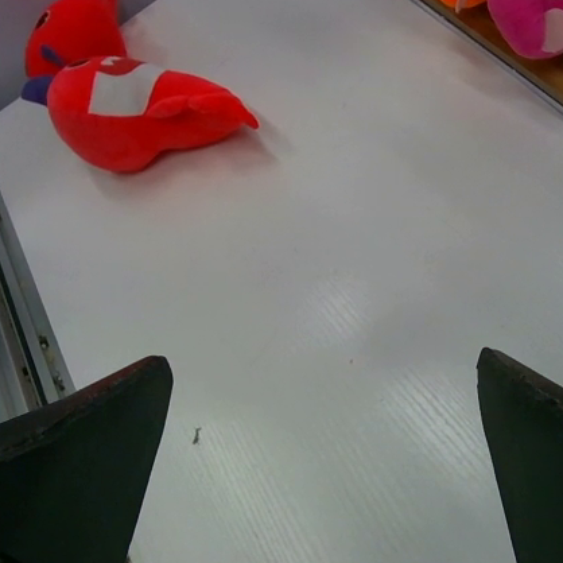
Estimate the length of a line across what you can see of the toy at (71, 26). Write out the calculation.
True size ≈ 9.2 cm
Edges: (30, 37), (116, 15)
Size in pixels = √((116 − 30)² + (37 − 15)²) = 89 px
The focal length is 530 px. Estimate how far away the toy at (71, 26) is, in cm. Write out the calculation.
Distance from the camera = focal length × true size ÷ size in pixels = 530 × 9.2 ÷ 89 = 54.8 cm
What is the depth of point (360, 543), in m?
0.315
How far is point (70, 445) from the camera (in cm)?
9.5
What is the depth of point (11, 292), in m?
0.513
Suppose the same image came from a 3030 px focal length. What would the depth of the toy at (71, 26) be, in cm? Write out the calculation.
Distance from the camera = focal length × true size ÷ size in pixels = 3030 × 9.2 ÷ 89 = 313.2 cm
